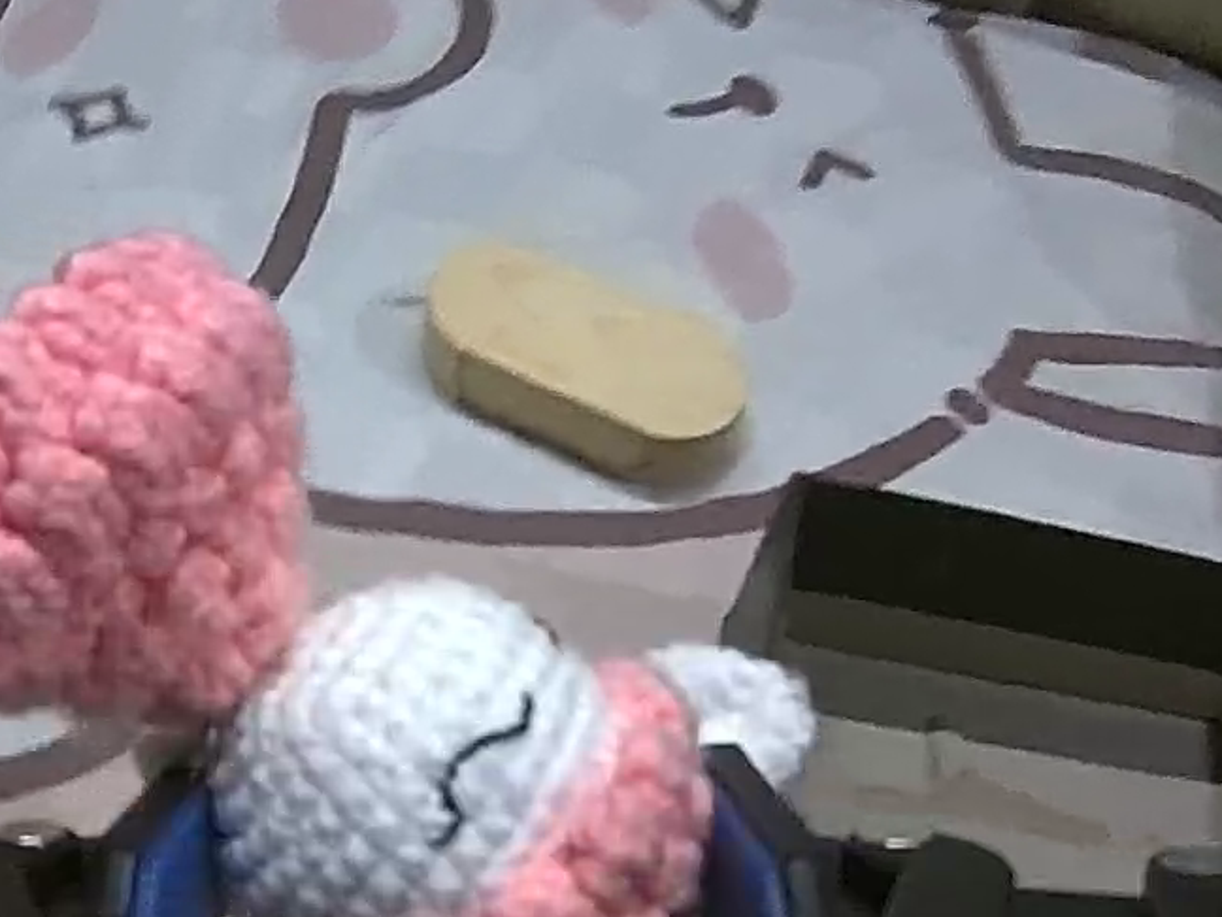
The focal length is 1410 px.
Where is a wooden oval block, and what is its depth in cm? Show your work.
Position in the image: (532, 342)
Endpoints: (427, 305), (732, 426)
Size in the image = √((732 − 427)² + (426 − 305)²) = 328 px
Real size ≈ 8.8 cm
Depth = focal length × real size ÷ size in the image = 1410 × 8.8 ÷ 328 = 37.8 cm
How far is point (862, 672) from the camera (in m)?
0.34
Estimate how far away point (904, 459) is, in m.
0.39
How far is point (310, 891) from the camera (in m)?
0.11
